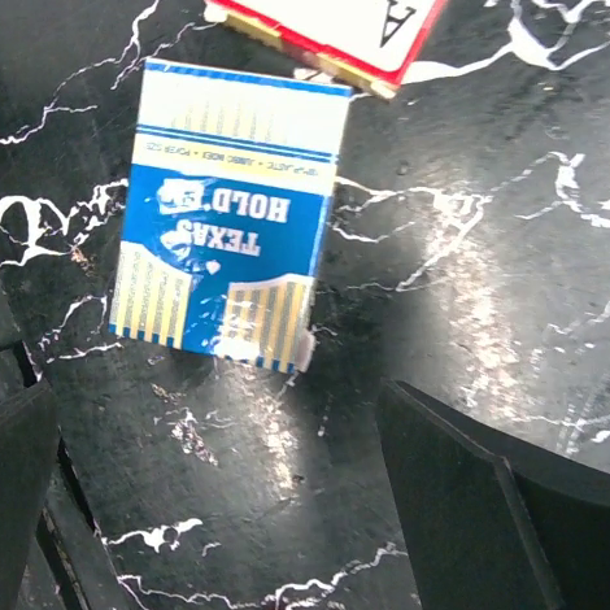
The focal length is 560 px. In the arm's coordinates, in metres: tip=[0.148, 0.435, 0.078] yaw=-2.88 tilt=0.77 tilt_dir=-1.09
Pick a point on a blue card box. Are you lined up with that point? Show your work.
Blue card box: at (226, 221)
Where the gripper would land, going straight down: (241, 360)
Gap right in the image ~ -0.004 m
Gap up in the image ~ 0.046 m
Image right, in the arm's axes = (cos(yaw), sin(yaw)) = (cos(-2.88), sin(-2.88)) = (-0.966, -0.259)
Image up, in the arm's axes = (-sin(yaw), cos(yaw)) = (0.259, -0.966)
Move = gap right * image right + gap up * image up = -0.004 * (-0.966, -0.259) + 0.046 * (0.259, -0.966) = (0.016, -0.043) m
Target = tip + move = (0.148, 0.435) + (0.016, -0.043) = (0.164, 0.392) m
Length of the move = sqrt(0.016**2 + (-0.043)**2) = 0.046 m
Lined up (within 0.02 m)? 0.046 >= 0.02, so no
